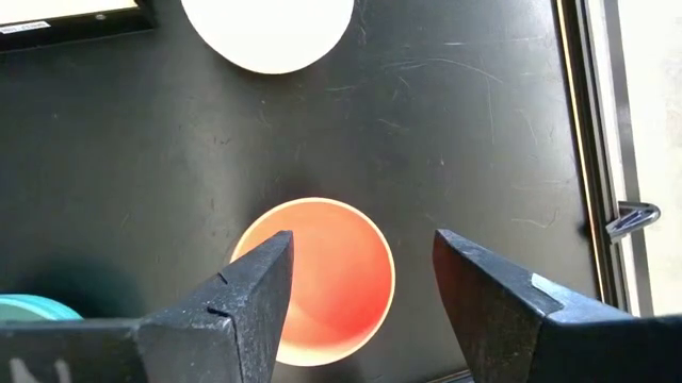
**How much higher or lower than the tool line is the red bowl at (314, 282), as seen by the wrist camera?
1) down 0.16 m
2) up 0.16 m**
1

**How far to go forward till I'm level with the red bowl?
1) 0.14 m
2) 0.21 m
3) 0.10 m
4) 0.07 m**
2

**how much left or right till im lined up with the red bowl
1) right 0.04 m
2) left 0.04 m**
2

